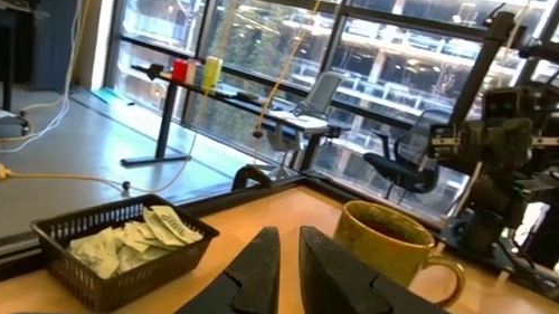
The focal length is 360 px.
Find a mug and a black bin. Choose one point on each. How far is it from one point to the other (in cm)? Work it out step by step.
Mug: pixel (389, 240), depth ≈ 36.2 cm
Black bin: pixel (103, 294), depth ≈ 29.7 cm
Offset in the image plane ≈ 26.4 cm
Depth offset = 36.2 - 29.7 = 6.5 cm
Distance = √(offset in the image plane² + depth offset²) = √(26.4² + 6.5²) = 27.2 cm
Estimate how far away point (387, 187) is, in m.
3.358
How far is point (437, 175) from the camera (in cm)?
281.2
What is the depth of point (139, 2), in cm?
445.0
